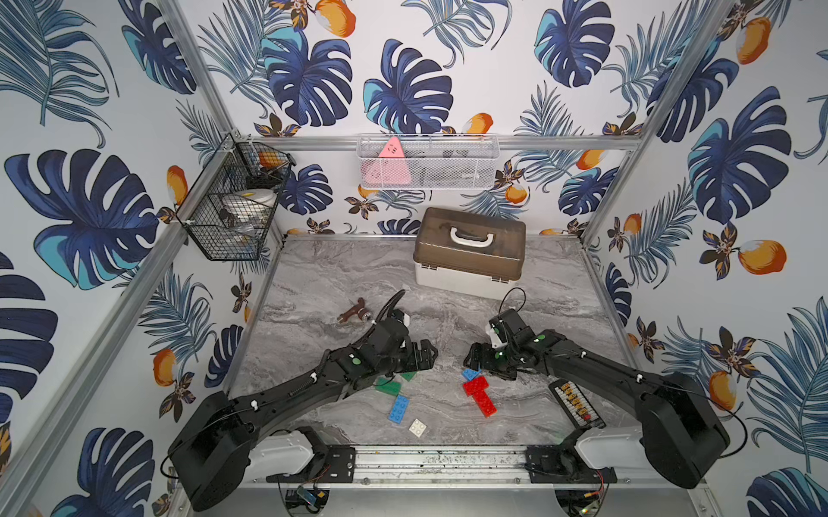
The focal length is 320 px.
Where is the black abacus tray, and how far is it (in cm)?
(568, 393), 85.0 cm
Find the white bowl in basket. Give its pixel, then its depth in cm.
(267, 196), 85.1 cm
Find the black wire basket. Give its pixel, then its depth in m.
(229, 215), 0.836 m
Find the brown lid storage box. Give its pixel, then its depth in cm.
(465, 252), 91.5 cm
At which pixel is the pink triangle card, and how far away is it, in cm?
(387, 169), 88.3 cm
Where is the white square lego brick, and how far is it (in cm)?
(418, 428), 80.1 cm
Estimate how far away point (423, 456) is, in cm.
77.6
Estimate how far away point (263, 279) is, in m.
1.168
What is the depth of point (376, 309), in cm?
104.0
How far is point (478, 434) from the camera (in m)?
0.807
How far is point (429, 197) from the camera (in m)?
1.139
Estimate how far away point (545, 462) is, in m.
0.757
